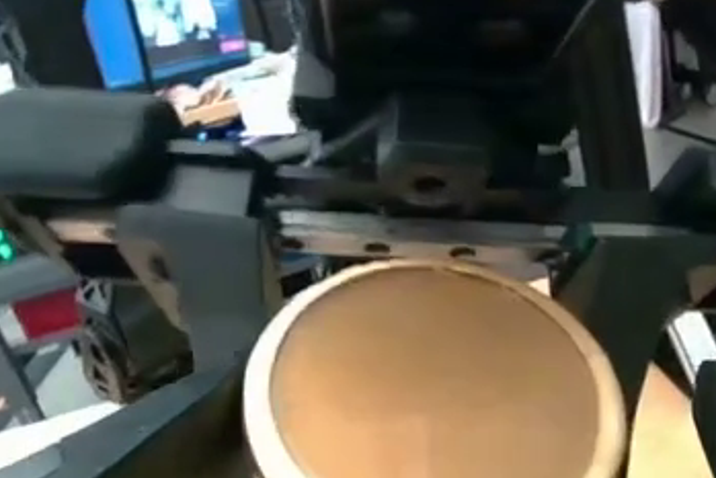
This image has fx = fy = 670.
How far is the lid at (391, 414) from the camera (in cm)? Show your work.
Physical size ~ 5.9 cm
Edge pixels: (247, 414), (622, 414)
Size in the image = 622 - 247 = 375 px
Distance = focal length * physical size / size in the image = 670 * 5.9 / 375 = 10.5 cm
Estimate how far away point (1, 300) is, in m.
2.05
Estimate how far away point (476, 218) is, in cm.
15.2
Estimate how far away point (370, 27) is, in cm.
12.2
